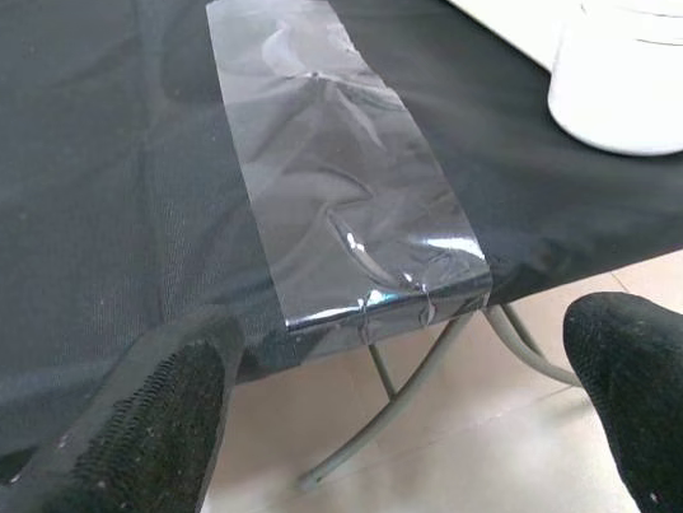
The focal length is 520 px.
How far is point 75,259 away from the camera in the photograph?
19.5 centimetres

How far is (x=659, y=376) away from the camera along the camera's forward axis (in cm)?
7.2

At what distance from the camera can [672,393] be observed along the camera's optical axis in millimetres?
69

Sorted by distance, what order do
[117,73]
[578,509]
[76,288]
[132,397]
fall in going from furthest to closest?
[578,509]
[117,73]
[76,288]
[132,397]

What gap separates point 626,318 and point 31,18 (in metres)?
0.356

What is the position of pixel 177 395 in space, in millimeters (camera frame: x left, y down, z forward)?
(23, 20, 74)

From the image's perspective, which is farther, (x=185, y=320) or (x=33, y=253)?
(x=33, y=253)

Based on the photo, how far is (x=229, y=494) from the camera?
77.4 centimetres

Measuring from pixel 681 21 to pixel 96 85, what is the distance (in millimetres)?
258

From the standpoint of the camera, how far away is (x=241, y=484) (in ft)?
2.572

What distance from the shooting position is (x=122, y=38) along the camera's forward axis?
293 millimetres

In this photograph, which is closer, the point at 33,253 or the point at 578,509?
the point at 33,253

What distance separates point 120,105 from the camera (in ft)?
0.838

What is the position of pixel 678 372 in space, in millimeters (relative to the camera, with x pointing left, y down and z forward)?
(-47, 16, 69)

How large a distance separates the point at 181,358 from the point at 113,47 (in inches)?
10.46

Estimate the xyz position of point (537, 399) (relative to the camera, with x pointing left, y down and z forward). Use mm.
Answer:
(-330, 241, 852)

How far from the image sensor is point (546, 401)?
2.776 feet

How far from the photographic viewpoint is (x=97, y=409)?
6.7 cm

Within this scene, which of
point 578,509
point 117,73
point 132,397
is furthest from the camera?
point 578,509

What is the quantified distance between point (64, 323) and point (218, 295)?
0.169 feet

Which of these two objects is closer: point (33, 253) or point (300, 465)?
point (33, 253)

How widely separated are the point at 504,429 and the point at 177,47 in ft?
2.455

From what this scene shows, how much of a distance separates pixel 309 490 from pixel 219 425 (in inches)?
29.58
